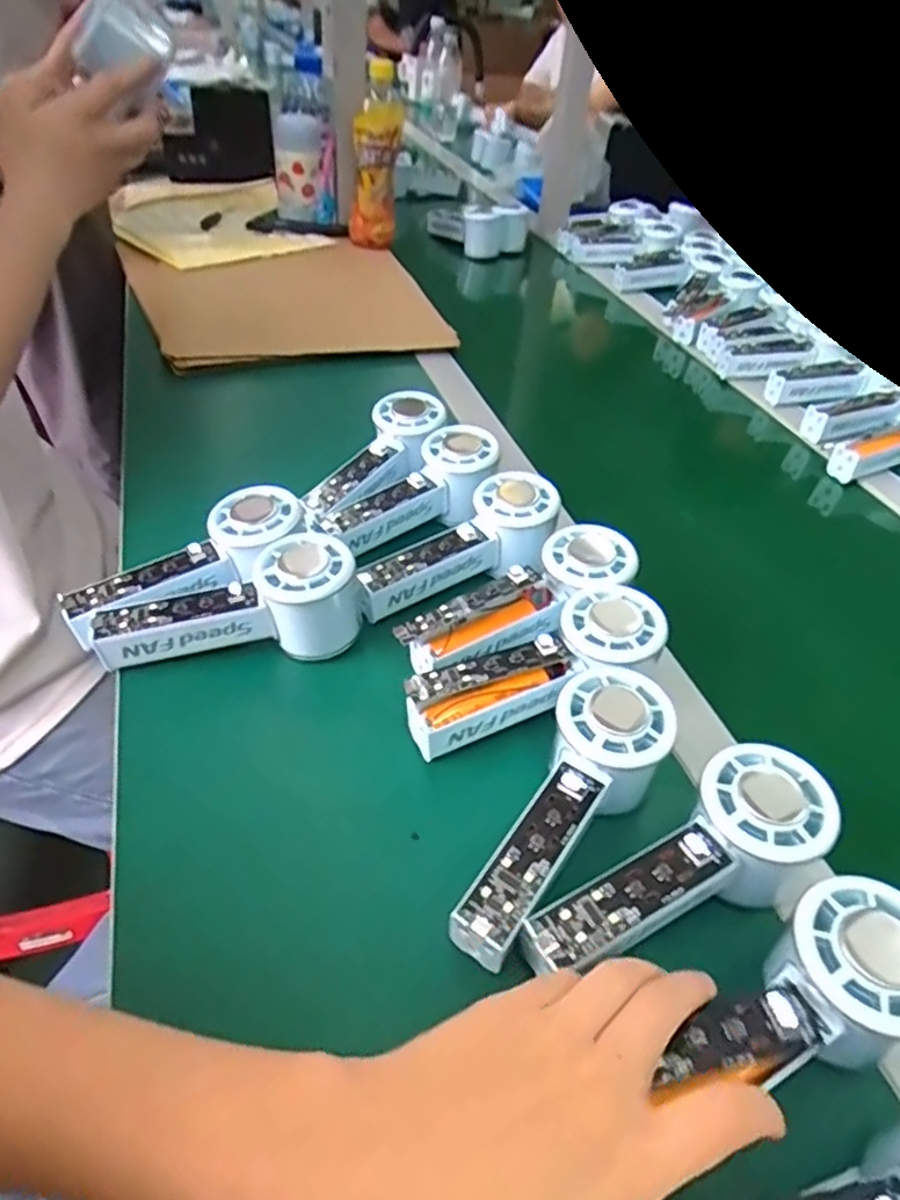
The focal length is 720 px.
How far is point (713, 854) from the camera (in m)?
0.299
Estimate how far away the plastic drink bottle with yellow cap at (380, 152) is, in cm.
104.0
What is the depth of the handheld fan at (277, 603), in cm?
43.4
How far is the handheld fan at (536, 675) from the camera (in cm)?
40.1
